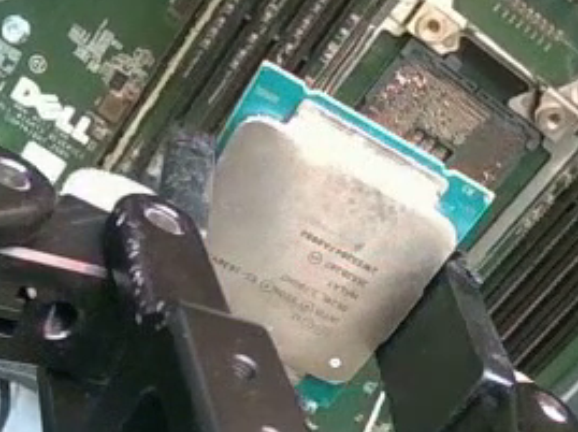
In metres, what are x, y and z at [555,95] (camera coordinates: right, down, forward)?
(0.080, -0.036, 0.261)

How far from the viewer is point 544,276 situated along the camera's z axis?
285 mm

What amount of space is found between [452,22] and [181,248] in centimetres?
16.7

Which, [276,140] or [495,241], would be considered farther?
[495,241]

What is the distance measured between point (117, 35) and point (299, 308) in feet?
0.463

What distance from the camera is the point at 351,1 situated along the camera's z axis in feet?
0.827

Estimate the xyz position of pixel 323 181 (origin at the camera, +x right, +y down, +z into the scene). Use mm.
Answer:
(5, -5, 139)

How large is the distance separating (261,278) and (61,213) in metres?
0.041

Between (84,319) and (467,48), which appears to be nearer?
(84,319)

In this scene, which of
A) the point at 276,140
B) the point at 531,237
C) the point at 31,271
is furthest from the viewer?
the point at 531,237

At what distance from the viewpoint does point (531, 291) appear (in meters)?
0.287

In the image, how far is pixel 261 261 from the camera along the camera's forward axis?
0.472 ft

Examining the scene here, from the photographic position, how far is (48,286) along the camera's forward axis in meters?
0.104

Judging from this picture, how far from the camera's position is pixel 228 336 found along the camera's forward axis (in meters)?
0.088

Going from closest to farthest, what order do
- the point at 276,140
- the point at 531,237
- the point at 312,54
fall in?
the point at 276,140, the point at 312,54, the point at 531,237

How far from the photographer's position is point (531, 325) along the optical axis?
29.0 centimetres

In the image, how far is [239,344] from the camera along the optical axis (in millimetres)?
88

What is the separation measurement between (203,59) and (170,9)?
0.67 inches

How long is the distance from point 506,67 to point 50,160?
14.4 cm

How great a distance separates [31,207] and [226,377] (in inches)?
1.39

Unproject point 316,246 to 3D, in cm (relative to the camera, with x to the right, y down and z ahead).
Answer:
(0.5, 0.5, 14.3)

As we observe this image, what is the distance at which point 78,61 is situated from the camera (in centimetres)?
26.0
